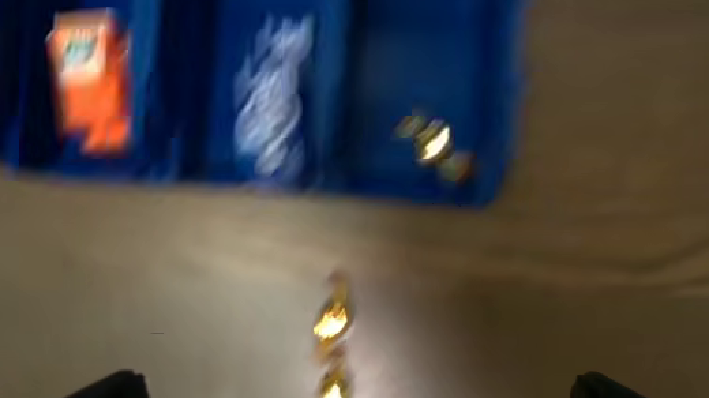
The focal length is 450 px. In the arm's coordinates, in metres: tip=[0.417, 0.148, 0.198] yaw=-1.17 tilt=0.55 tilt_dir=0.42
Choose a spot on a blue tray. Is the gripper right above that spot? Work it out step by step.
Blue tray: at (415, 41)
Where the gripper would land: (370, 294)
Gap right in the image ≈ 0.027 m
Gap up in the image ≈ 0.180 m
Image right, in the arm's axes = (cos(yaw), sin(yaw)) = (cos(-1.17), sin(-1.17)) = (0.390, -0.921)
Image up, in the arm's axes = (-sin(yaw), cos(yaw)) = (0.921, 0.390)
Move = gap right * image right + gap up * image up = 0.027 * (0.390, -0.921) + 0.180 * (0.921, 0.390) = (0.176, 0.045) m
Target = tip + move = (0.417, 0.148) + (0.176, 0.045) = (0.593, 0.193) m
Distance to move = sqrt(0.176^2 + 0.045^2) = 0.182 m
Lined up (within 0.02 m)? 0.182 >= 0.02, so no
